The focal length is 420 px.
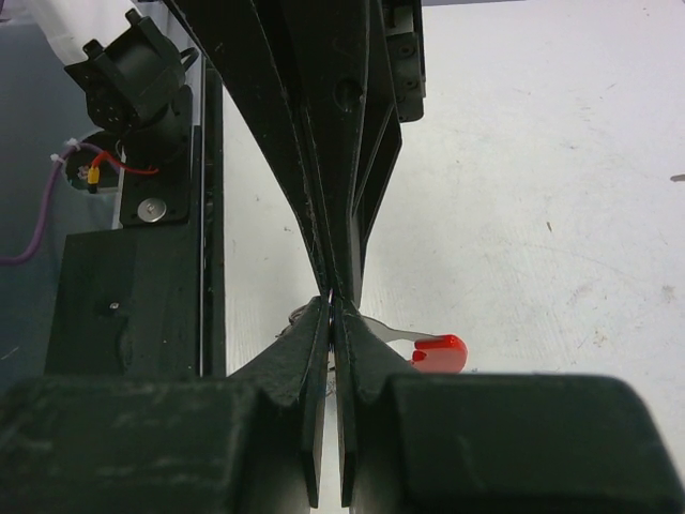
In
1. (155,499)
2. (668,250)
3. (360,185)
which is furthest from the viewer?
(668,250)

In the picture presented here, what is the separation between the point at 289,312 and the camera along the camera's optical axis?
15.88 inches

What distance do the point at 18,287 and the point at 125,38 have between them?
0.847 feet

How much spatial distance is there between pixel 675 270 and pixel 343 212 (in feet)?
1.486

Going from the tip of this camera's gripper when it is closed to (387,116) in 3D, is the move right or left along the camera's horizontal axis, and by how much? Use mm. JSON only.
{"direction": "right", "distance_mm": 21}

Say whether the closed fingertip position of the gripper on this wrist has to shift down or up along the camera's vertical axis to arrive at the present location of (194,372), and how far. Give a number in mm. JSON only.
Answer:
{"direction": "down", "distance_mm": 86}

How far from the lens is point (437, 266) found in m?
0.428

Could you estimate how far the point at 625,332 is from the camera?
400mm

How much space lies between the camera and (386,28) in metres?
0.137

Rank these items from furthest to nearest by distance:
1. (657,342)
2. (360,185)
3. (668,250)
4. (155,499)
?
(668,250) > (657,342) > (360,185) > (155,499)

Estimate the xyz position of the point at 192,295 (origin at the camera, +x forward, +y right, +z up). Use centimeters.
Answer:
(40.9, -14.4, -3.8)

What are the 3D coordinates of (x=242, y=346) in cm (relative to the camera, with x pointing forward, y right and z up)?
(38.9, -9.0, -8.4)

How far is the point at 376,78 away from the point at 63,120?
50.9cm

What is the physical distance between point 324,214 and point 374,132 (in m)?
0.040

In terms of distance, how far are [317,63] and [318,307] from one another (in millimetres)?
72

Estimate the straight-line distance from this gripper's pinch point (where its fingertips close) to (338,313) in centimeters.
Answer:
1.5

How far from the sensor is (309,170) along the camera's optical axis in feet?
0.441

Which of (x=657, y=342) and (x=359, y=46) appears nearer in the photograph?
(x=359, y=46)

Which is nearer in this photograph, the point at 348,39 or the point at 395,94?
the point at 348,39

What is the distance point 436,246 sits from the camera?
438mm

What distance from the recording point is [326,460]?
1.129 feet

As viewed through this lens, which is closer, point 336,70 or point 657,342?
point 336,70

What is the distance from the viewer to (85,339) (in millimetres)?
384

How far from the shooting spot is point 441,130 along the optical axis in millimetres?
512

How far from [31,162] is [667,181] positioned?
731 millimetres

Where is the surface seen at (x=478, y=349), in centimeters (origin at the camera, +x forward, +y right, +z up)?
(38.9, 12.9, -8.7)

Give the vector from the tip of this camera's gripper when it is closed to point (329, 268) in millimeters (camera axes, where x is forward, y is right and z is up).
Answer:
(3, -1, 14)
